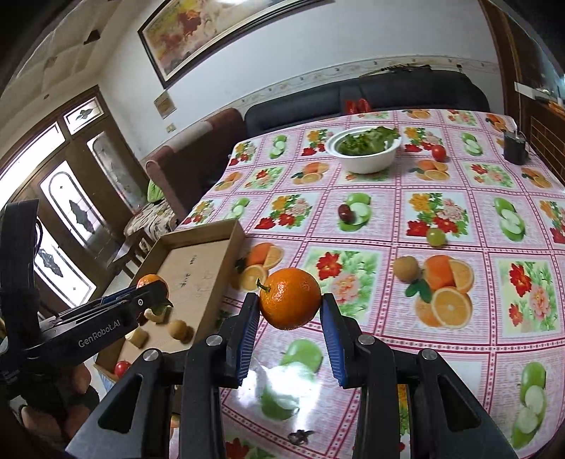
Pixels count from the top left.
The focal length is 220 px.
Determine whether the spot at pixel (154, 373) is positioned farther from the camera than the tray @ (198, 282).
A) Yes
B) No
-> B)
How far is the spot at pixel (250, 249) from where the picture was taken?
A) 7.0cm
B) 33.9cm
C) 15.4cm
-> B)
Pick the farther one: the spot at pixel (320, 185) or the spot at pixel (287, 150).
A) the spot at pixel (320, 185)
B) the spot at pixel (287, 150)
-> B)
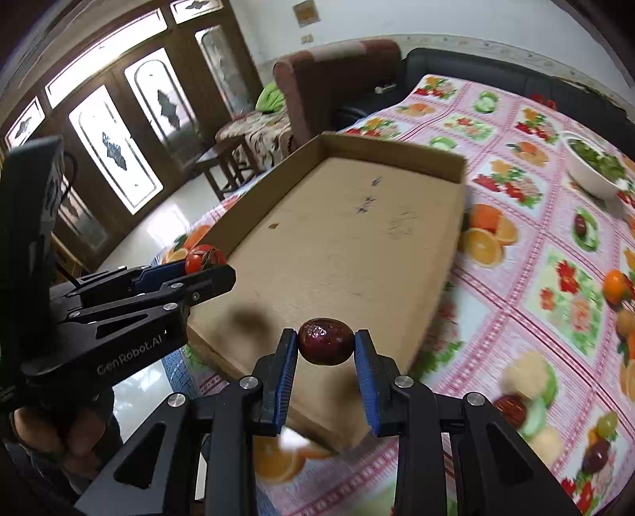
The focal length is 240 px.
Determine whether the dark red fruit @ (326, 341) is positioned farther from the camera than the spot at pixel (514, 161).
A) Yes
B) No
-> B)
How far is the spot at pixel (322, 440) from where the picture was taken?
A) 5.7cm
B) 3.1cm
C) 10.5cm
-> C)
Pick the farther one: the spot at pixel (196, 147) or the spot at pixel (250, 292).
A) the spot at pixel (250, 292)
B) the spot at pixel (196, 147)
-> B)
